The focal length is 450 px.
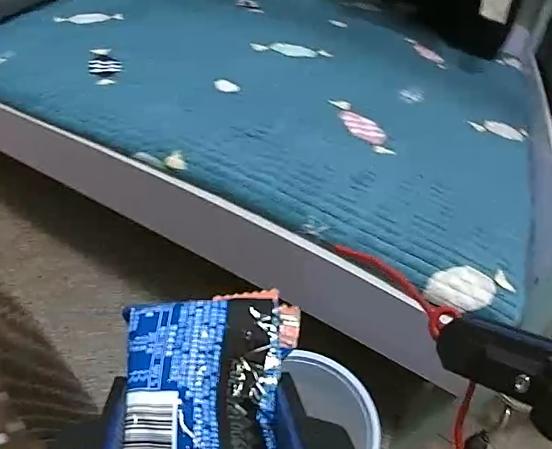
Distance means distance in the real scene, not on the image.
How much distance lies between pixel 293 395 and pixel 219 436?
2.1 centimetres

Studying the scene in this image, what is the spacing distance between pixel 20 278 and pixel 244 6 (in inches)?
36.58

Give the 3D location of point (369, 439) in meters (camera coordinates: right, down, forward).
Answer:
(0.146, 0.306, 0.597)

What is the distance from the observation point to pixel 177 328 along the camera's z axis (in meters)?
0.115

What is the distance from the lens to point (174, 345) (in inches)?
4.41

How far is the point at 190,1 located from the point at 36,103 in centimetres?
62.3

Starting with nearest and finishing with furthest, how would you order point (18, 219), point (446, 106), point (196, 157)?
point (196, 157), point (446, 106), point (18, 219)

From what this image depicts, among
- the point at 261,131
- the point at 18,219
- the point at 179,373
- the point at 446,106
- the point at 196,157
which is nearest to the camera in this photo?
the point at 179,373

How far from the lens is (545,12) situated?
1164 mm

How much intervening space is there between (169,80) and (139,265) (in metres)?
0.446

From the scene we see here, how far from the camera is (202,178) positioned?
0.640 m

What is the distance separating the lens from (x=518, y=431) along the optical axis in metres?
0.914

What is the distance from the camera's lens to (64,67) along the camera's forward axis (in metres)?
0.794

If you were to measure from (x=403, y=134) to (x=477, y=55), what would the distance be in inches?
27.24

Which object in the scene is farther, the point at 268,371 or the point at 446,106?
the point at 446,106

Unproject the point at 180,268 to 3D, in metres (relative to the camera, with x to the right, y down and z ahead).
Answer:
(-0.224, 0.102, 1.039)

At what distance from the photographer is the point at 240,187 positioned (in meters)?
0.632

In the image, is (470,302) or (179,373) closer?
(179,373)

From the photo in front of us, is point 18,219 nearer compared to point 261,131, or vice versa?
point 261,131

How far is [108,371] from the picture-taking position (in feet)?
2.717

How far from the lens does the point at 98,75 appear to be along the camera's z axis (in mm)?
786

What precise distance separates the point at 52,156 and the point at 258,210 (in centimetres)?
41.5

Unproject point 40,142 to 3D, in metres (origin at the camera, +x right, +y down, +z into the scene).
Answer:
(-0.425, -0.162, 0.737)
